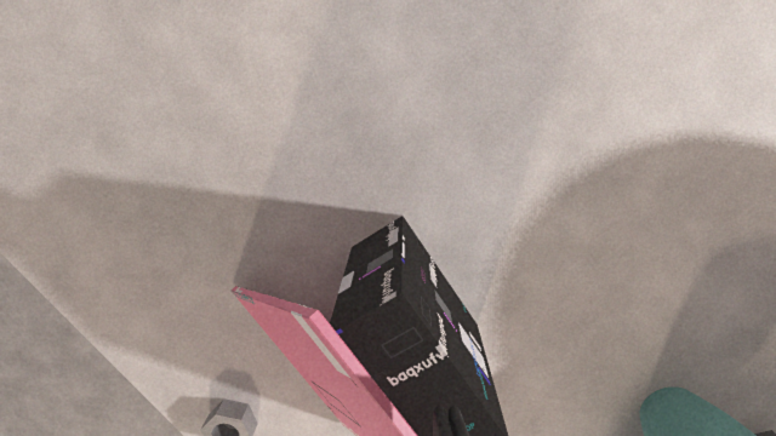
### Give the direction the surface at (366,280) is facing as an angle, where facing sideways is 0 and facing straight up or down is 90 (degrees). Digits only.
0

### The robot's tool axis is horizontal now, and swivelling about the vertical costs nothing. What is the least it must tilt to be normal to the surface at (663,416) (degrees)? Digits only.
14

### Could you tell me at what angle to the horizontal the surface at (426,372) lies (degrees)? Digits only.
0

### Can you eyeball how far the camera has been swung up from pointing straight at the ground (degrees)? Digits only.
18

